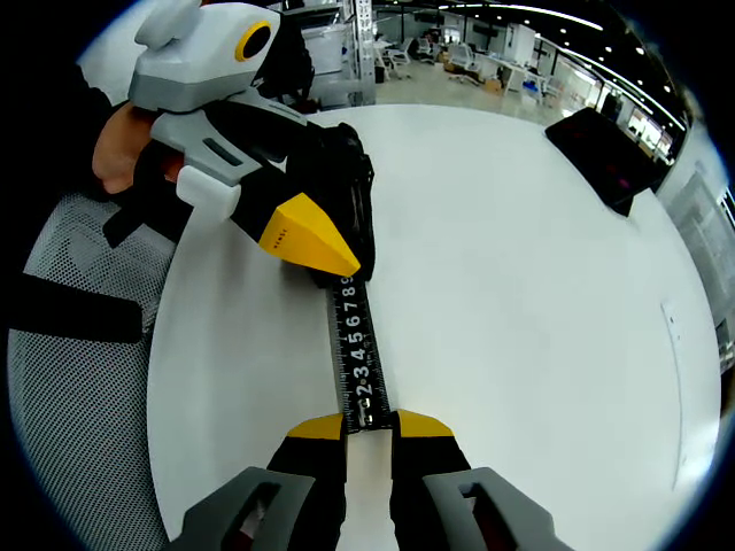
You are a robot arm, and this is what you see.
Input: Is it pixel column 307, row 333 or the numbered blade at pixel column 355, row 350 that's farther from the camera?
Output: Pixel column 307, row 333
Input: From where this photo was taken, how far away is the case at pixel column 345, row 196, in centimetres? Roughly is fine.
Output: ~13 centimetres
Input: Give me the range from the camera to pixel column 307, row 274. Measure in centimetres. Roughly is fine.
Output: ~17 centimetres
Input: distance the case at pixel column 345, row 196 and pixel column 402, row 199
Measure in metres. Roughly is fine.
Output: ~0.08 metres
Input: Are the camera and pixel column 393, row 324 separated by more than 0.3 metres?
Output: No
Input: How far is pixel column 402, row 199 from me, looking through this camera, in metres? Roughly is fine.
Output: ~0.19 metres
